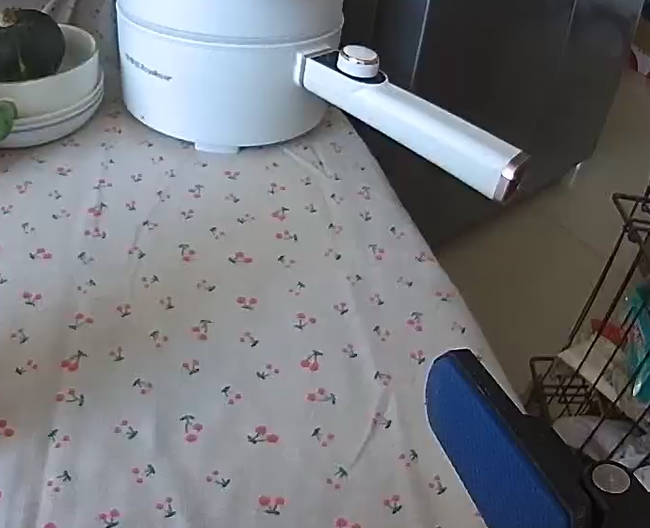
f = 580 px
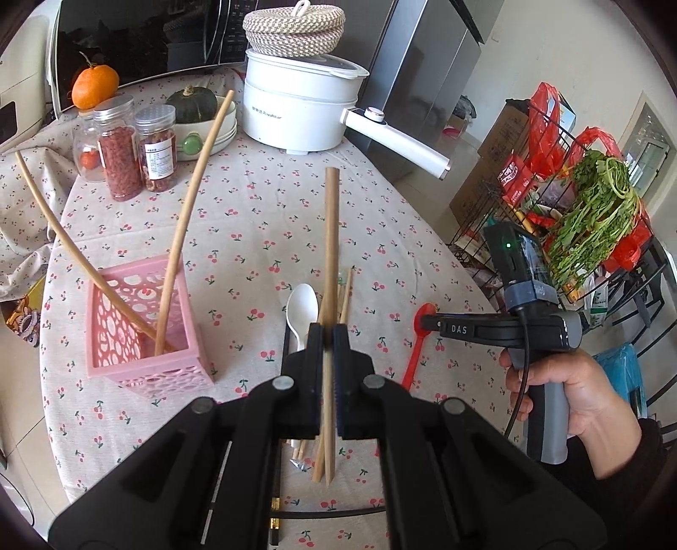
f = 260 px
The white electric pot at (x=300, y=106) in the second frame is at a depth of 363 millimeters.
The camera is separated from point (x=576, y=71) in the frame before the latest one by 941 millimeters.
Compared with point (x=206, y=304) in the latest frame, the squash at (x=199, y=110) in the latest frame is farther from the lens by 82 millimeters.
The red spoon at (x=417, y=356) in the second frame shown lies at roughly 262 millimeters from the camera.
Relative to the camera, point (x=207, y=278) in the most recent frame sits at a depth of 259 millimeters.
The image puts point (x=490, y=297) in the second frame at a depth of 423 millimeters.
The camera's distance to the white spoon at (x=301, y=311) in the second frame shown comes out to 259 millimeters.
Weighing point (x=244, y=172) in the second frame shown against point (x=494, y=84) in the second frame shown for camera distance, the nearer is point (x=244, y=172) in the second frame shown.
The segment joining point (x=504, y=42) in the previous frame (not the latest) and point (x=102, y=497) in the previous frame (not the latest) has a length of 697 millimeters.
